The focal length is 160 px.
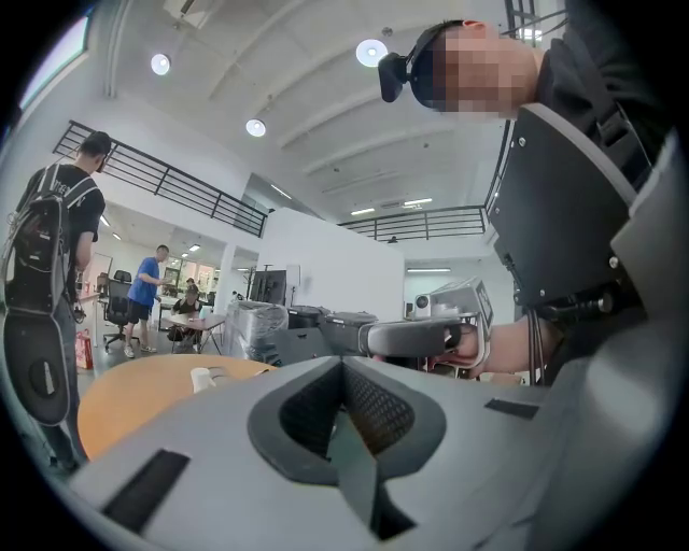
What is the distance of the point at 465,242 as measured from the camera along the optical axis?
4233 mm

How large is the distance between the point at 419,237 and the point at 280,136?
23.095 ft

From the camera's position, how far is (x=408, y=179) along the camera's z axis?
692.1 cm

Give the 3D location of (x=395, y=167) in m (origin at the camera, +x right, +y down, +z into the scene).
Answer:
(2.385, -4.705, 6.432)

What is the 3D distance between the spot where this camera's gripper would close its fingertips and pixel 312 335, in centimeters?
193.8

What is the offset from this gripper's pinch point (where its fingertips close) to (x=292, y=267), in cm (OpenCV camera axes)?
(-127.1, -13.5, 380.4)

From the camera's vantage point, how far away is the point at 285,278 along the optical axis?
417.3 centimetres

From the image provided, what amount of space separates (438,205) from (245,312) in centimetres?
996.4

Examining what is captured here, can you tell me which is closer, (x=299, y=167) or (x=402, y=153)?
(x=402, y=153)

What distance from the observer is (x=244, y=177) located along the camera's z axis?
17.536 ft

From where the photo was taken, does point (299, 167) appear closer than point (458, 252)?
No

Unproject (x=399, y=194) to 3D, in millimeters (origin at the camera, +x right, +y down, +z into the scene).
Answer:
(3078, -4152, 8026)

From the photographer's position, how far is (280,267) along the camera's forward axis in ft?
16.58

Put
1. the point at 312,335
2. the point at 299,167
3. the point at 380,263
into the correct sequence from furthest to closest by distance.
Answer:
the point at 299,167 → the point at 380,263 → the point at 312,335

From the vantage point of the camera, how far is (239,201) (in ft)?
17.18

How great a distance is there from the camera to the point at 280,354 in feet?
4.51

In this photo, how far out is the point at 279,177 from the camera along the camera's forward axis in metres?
6.57

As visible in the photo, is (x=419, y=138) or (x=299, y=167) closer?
(x=419, y=138)

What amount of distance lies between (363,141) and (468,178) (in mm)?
4933

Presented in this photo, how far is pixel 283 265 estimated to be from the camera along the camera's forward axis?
16.401 ft

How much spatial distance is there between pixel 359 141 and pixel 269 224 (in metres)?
4.95

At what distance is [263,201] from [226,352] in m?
8.64

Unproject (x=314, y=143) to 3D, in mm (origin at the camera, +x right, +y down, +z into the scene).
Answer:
(-1204, -5443, 5823)

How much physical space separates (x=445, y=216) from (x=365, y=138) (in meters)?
4.32

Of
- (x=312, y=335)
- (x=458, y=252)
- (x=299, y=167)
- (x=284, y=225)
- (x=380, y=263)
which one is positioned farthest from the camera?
(x=299, y=167)

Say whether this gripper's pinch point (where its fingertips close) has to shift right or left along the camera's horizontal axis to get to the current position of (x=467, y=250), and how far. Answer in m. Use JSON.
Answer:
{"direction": "right", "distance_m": 3.759}

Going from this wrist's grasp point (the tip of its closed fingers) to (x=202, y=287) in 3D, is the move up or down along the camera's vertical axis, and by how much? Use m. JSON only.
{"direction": "down", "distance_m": 1.119}
